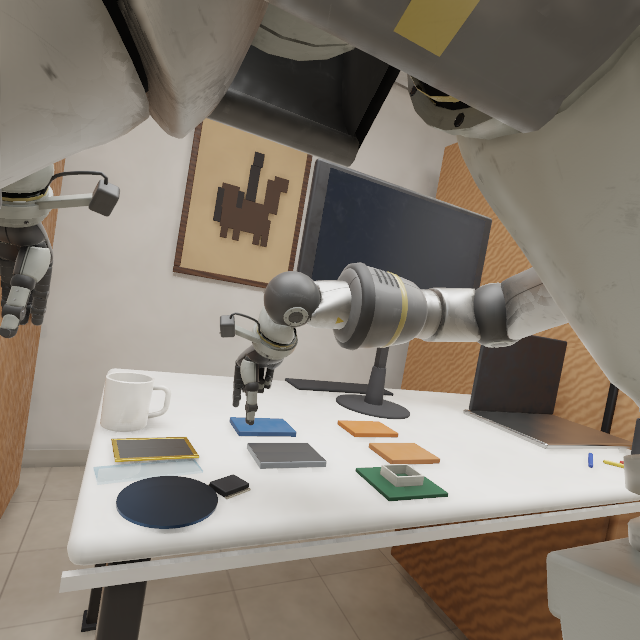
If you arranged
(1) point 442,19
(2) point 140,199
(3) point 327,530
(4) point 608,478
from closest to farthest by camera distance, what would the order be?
(1) point 442,19 < (3) point 327,530 < (4) point 608,478 < (2) point 140,199

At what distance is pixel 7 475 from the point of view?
1.571 metres

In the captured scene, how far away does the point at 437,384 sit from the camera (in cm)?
232.4

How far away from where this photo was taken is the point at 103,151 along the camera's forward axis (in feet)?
6.545

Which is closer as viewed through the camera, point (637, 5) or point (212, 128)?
point (637, 5)

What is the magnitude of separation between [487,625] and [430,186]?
2526mm

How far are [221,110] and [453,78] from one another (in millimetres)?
109

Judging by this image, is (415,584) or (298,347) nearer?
(415,584)

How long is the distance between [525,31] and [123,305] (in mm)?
2299

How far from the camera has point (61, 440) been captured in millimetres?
2058

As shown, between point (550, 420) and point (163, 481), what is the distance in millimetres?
1405

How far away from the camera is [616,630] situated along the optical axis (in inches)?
5.01

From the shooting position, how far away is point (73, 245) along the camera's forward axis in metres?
1.985

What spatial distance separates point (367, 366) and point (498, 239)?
1.206m

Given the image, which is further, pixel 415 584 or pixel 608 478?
pixel 415 584

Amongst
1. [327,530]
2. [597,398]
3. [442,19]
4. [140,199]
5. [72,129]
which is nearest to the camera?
[442,19]

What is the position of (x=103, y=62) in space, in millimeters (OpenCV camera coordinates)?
(-47, -56, 86)

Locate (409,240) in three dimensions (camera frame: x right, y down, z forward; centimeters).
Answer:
(27.6, -24.5, 123.0)

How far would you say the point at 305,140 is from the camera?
0.182m

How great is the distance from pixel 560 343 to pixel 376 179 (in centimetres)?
100.6

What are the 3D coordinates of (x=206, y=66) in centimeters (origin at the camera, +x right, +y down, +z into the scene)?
(-2.7, -5.9, 9.3)

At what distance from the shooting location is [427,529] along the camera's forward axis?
65.8 centimetres

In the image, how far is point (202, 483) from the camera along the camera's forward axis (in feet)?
1.955
